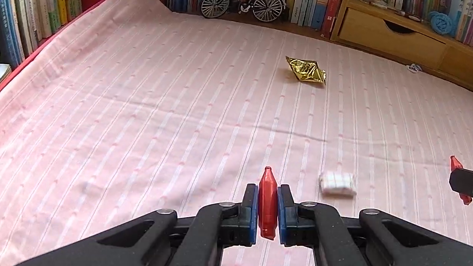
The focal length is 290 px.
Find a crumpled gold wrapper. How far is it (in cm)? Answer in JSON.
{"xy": [306, 70], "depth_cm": 43.3}
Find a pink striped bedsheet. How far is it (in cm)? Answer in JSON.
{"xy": [138, 96], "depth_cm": 35.4}
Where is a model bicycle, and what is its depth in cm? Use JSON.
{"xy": [243, 1], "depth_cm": 54.7}
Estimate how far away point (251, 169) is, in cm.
30.7
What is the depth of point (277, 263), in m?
0.24
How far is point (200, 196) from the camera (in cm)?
27.4
